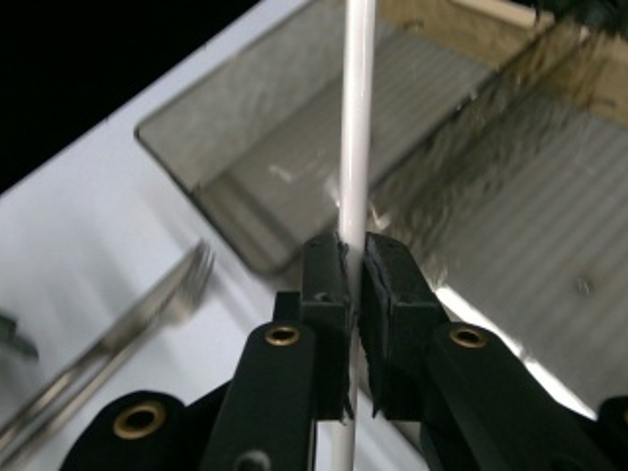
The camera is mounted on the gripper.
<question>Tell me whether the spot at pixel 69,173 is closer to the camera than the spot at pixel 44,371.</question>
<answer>no</answer>
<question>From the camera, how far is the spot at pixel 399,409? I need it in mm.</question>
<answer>76</answer>
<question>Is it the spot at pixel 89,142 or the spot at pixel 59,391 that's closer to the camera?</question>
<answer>spot at pixel 59,391</answer>
